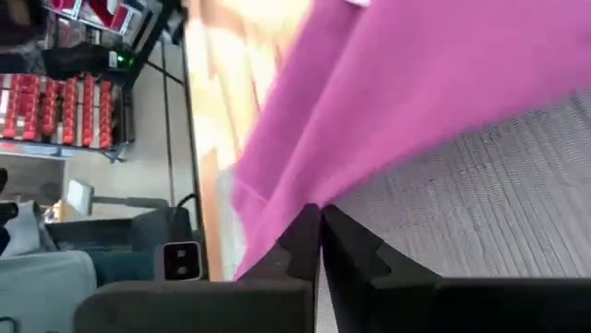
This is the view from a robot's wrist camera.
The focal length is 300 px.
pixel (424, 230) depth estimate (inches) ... 6.9
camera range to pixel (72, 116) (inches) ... 109.9
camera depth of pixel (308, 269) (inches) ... 2.4
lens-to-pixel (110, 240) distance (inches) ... 46.7
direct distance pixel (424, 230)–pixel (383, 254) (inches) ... 4.8
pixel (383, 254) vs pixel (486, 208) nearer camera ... pixel (383, 254)
